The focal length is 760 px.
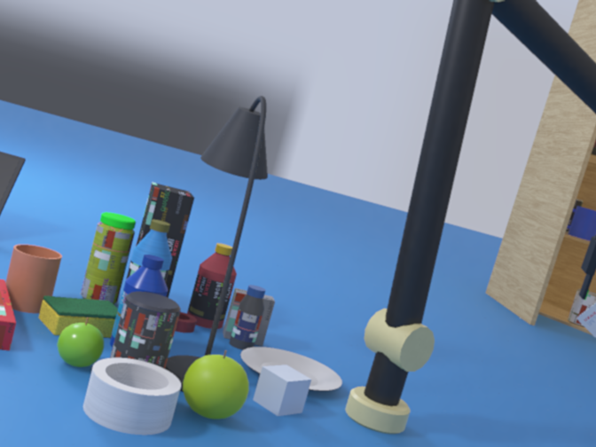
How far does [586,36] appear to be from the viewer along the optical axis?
7.892 feet

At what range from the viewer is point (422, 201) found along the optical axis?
1.03 metres

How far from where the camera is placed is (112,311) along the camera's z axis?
1138 mm

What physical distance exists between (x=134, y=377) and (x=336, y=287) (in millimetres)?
1131

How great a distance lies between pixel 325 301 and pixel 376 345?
73.4cm

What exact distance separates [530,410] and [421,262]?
1.691ft

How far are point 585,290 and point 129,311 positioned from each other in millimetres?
864

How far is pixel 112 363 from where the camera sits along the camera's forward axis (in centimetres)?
90.2

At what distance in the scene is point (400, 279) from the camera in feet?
3.46

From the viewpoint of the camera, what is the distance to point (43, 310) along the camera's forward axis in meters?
1.11

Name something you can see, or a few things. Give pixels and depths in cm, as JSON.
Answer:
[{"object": "bottle", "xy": [211, 287], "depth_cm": 131.2}]

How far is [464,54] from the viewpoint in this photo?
0.99 m

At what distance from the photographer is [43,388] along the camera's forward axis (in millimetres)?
891

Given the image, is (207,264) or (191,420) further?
(207,264)

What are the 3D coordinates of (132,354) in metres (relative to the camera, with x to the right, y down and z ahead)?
(-0.211, 0.167, 0.963)

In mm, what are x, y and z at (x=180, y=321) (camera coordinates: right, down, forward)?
(-195, 162, 1252)

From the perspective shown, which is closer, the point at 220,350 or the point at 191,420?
the point at 191,420
